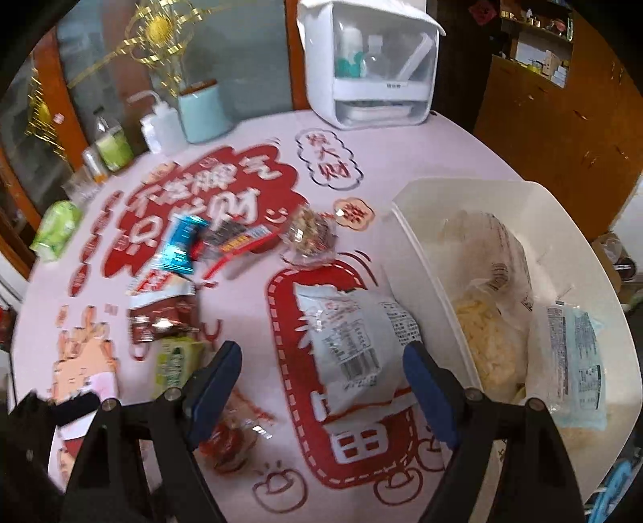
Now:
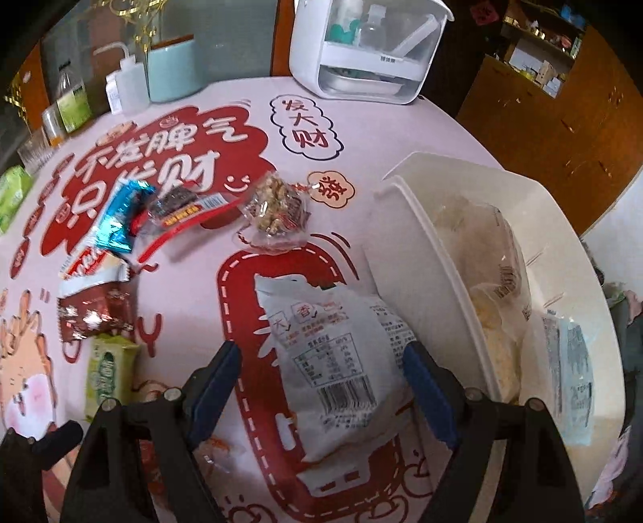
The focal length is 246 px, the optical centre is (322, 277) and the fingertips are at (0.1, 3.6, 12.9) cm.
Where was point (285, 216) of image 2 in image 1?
[317, 240]
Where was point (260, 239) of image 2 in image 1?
[298, 259]
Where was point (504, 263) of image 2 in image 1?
[496, 261]
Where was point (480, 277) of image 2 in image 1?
[478, 274]
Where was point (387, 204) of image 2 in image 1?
[390, 226]
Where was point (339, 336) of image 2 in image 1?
[354, 322]
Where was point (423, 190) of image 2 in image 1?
[424, 208]
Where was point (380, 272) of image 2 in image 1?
[393, 279]
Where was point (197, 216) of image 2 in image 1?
[248, 244]
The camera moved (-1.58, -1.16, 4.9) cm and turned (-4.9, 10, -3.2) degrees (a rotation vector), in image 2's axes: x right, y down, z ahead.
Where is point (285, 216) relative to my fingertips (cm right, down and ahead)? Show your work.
Match in image 1: (317, 240)
Lens distortion: too large to triangulate
Estimated depth: about 17.9 cm
Right of the camera = (x - centre x) * depth / focal length = (285 - 322) * 17.9 / 246 = -2.7 cm
Down from the camera = (y - centre y) * depth / focal length = (216 - 277) * 17.9 / 246 = -4.4 cm
Offset = (right, down, depth) - fingertips = (-2.7, -4.4, 17.9) - (0.1, 3.6, 12.9) = (-2.8, -8.0, 5.0) cm
Between the fingers? no
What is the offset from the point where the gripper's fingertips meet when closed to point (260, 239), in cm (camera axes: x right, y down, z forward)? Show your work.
Match in image 1: (298, 259)
Lens distortion: small
Without the rotation = (298, 259) rotated by (4.9, -10, 3.2) degrees = (255, 234)
Shift in x = 255 - 260 = -5 px, too small to triangulate
Estimated depth: about 17.4 cm
Right of the camera = (x - centre x) * depth / focal length = (260 - 322) * 17.4 / 246 = -4.4 cm
Down from the camera = (y - centre y) * depth / focal length = (239 - 277) * 17.4 / 246 = -2.7 cm
Offset = (right, down, depth) - fingertips = (-4.4, -2.7, 17.4) - (0.1, 3.6, 12.9) = (-4.5, -6.3, 4.5) cm
Between the fingers? no
